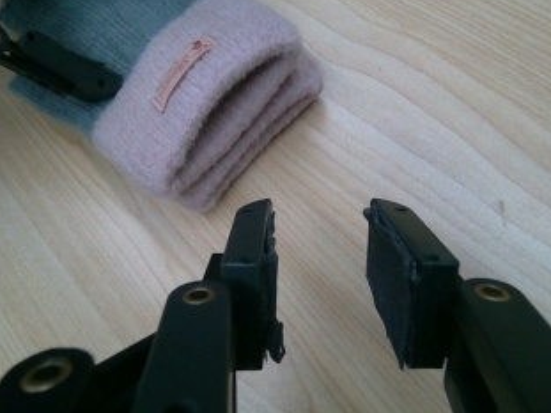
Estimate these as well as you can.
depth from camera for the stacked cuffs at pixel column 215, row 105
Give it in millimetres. The camera is 135 millimetres from the stacked cuffs at pixel column 215, row 105.
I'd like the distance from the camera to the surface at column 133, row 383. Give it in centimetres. 6 centimetres from the camera.
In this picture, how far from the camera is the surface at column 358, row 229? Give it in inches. That's 6 inches.
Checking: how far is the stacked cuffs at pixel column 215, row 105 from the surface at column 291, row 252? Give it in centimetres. Roughly 6 centimetres in a straight line.
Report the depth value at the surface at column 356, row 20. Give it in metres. It's about 0.18 metres away.
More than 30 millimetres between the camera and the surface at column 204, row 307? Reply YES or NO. YES.
